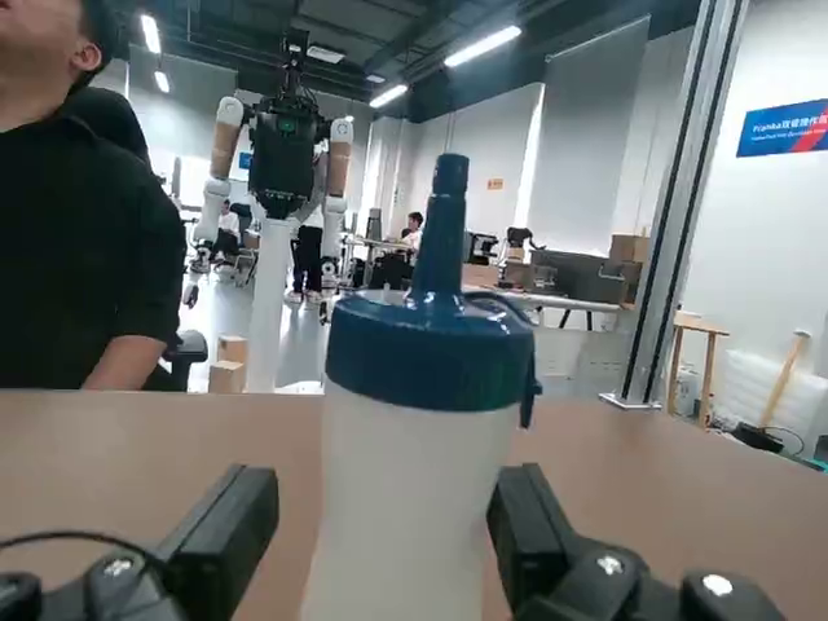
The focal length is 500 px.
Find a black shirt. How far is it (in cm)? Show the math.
Position in the image: (93, 249)
Endpoints: (93, 133), (93, 368)
Size in pixels = 368 - 133 = 235 px
Actual size ≈ 38.2 cm
Distance = focal length · actual size / size in pixels = 500 · 38.2 / 235 = 81.3 cm
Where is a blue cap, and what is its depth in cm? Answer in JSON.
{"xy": [441, 349], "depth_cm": 10.0}
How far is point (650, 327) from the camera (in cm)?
65.7
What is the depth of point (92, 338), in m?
0.791
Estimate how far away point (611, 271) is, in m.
2.517
